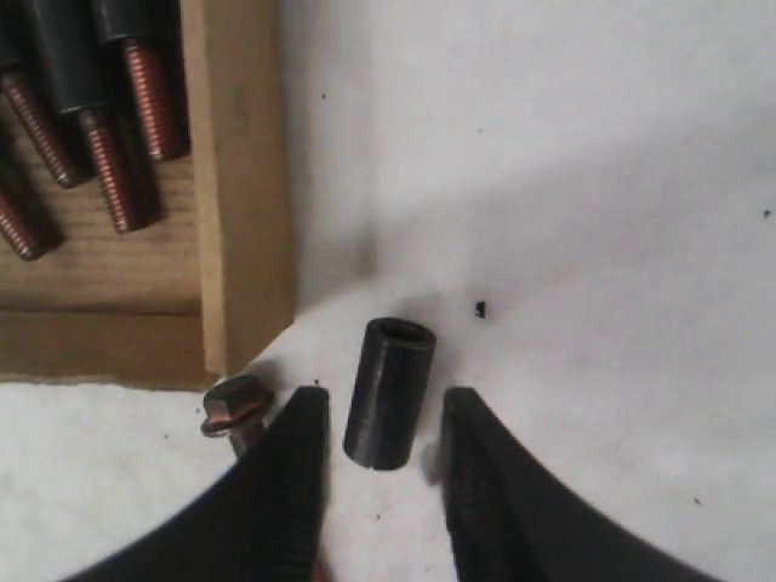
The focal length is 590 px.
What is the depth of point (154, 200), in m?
0.17
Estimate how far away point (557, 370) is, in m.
0.15
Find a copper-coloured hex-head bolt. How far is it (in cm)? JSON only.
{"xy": [98, 121], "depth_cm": 15.3}
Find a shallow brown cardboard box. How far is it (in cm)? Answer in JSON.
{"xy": [173, 303], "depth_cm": 17.0}
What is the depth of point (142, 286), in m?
0.17
